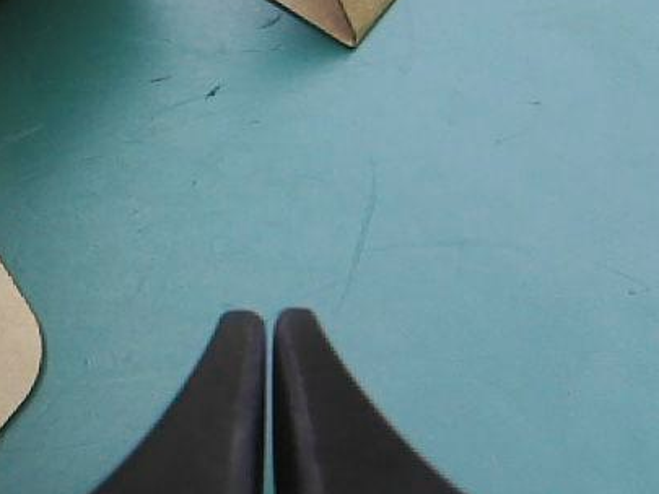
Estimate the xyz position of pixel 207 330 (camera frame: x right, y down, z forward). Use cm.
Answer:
(-3.4, 2.4, 22.8)

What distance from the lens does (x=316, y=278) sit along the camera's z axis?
236 mm

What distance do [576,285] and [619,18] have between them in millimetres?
97

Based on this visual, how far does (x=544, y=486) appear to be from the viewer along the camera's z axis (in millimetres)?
227

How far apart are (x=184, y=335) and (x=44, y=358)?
0.039 metres

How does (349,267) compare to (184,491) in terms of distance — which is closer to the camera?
(184,491)

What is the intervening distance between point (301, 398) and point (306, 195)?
15.3cm

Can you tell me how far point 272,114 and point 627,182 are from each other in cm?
11.1

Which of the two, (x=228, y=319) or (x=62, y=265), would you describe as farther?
(x=62, y=265)

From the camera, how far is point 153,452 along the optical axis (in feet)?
0.270

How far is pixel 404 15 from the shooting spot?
0.877 feet

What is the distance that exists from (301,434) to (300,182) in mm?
162

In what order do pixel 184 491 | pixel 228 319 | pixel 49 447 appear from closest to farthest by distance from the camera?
pixel 184 491 < pixel 228 319 < pixel 49 447

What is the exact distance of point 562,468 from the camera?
229mm

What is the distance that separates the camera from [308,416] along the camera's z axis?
90 millimetres

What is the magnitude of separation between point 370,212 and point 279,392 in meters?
0.146

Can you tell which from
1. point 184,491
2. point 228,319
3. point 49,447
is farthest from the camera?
point 49,447

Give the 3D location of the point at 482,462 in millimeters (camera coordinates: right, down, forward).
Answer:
(40, 56, 227)

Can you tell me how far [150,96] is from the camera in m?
0.247

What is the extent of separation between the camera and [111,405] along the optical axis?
0.718 ft

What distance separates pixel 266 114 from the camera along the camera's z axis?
25.0 centimetres

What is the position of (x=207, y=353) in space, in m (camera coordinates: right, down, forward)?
(-0.016, 0.014, 0.104)
